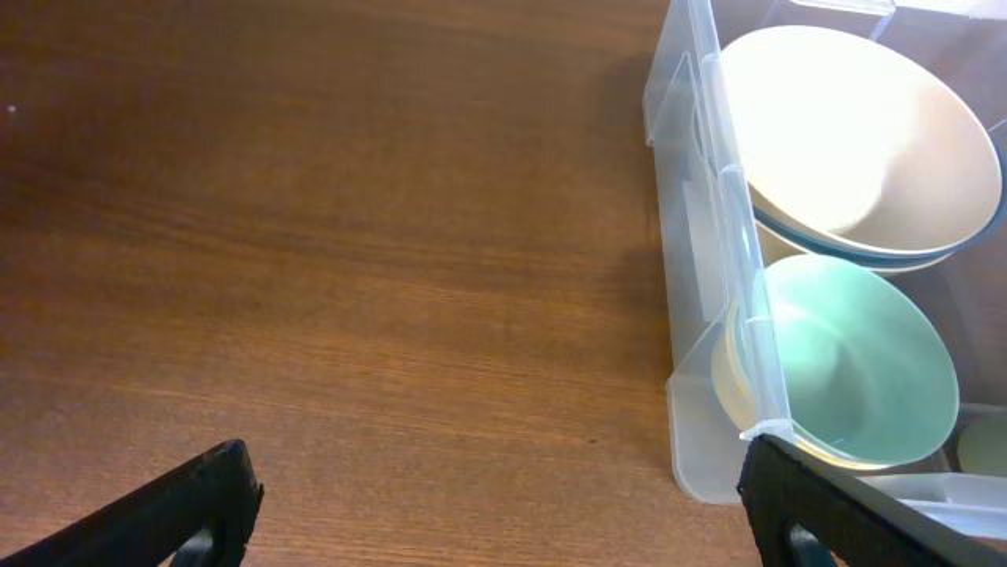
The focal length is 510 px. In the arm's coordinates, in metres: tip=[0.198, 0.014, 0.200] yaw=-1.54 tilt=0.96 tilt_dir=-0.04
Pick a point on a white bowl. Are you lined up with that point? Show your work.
White bowl: pixel (872, 164)
Where the gripper would land if it went straight down: (465, 531)
Gap right in the picture: about 0.309 m
Gap up in the picture: about 0.262 m
Picture right, in the arm's axes = (cos(yaw), sin(yaw)) = (cos(-1.54), sin(-1.54)) = (0.031, -1.000)
Picture up, in the arm's axes = (-sin(yaw), cos(yaw)) = (1.000, 0.031)
Move = gap right * picture right + gap up * picture up = 0.309 * (0.031, -1.000) + 0.262 * (1.000, 0.031) = (0.272, -0.301) m
Target = tip + move = (0.198, 0.014) + (0.272, -0.301) = (0.470, -0.287) m
Distance to move = sqrt(0.272^2 + (-0.301)^2) = 0.406 m
Lined up (within 0.02 m)? 0.406 >= 0.02, so no
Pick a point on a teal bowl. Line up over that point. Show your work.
Teal bowl: pixel (866, 359)
Where the gripper would land if it went straight down: (465, 531)
Gap right in the picture: about 0.241 m
Gap up in the picture: about 0.095 m
Picture right, in the arm's axes = (cos(yaw), sin(yaw)) = (cos(-1.54), sin(-1.54)) = (0.031, -1.000)
Picture up, in the arm's axes = (-sin(yaw), cos(yaw)) = (1.000, 0.031)
Move = gap right * picture right + gap up * picture up = 0.241 * (0.031, -1.000) + 0.095 * (1.000, 0.031) = (0.102, -0.238) m
Target = tip + move = (0.198, 0.014) + (0.102, -0.238) = (0.300, -0.224) m
Distance to move = sqrt(0.102^2 + (-0.238)^2) = 0.259 m
Already lined up (within 0.02 m)? 0.259 >= 0.02, so no
